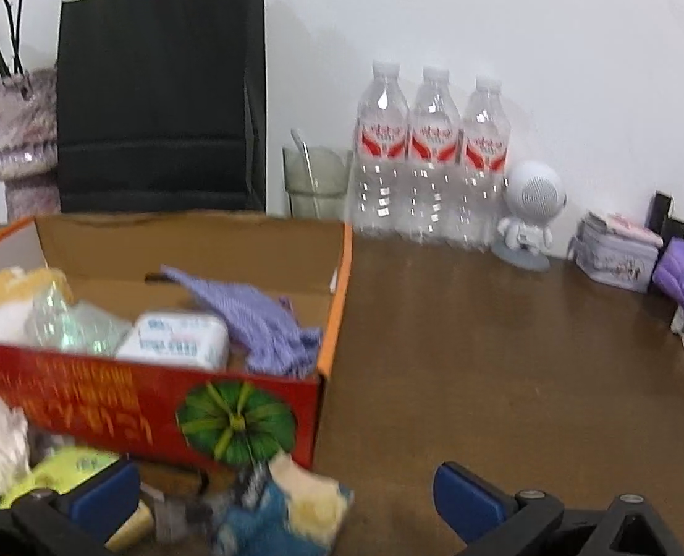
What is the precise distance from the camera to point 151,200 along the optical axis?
513mm

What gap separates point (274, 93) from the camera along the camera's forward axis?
1.879 feet

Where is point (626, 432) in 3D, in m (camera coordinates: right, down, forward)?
(0.215, 0.102, 0.279)

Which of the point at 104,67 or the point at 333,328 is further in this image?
the point at 104,67

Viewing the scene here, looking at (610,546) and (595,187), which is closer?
(610,546)

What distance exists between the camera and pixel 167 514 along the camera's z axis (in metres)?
0.18

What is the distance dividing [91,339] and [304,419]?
13.6 cm

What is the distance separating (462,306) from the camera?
435mm

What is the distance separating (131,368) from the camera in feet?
0.63

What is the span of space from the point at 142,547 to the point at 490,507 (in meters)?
0.17

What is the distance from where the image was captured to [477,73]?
1.783 ft

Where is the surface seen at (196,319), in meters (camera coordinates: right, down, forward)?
(-0.092, 0.025, 0.281)

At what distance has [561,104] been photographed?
54.5 cm

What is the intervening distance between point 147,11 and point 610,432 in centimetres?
60.6

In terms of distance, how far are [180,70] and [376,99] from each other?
232 mm

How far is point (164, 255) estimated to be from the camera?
16.35 inches

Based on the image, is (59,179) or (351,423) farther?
(59,179)
